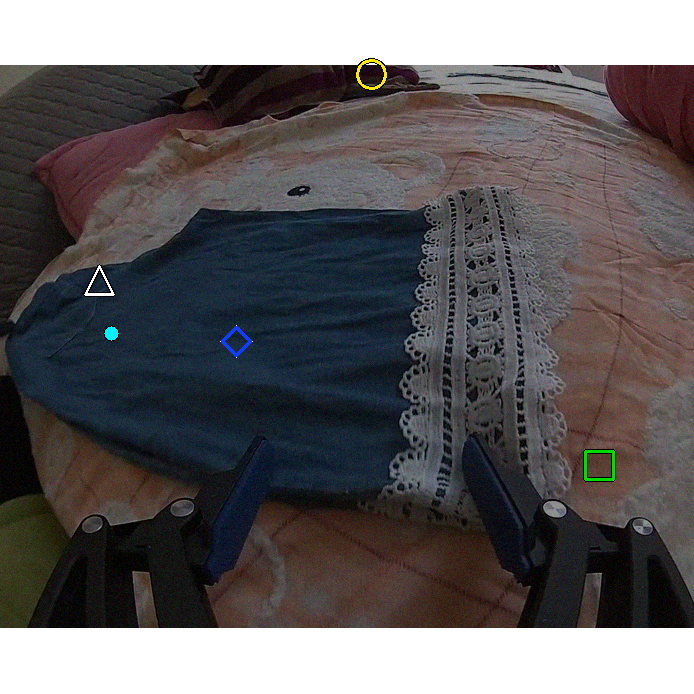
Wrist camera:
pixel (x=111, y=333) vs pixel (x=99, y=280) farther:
Pixel (x=99, y=280)
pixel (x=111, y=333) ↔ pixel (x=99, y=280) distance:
13.8cm
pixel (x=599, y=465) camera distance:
9.4cm
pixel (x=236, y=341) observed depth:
17.8cm
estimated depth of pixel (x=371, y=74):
64.8cm
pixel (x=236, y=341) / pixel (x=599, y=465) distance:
18.4cm
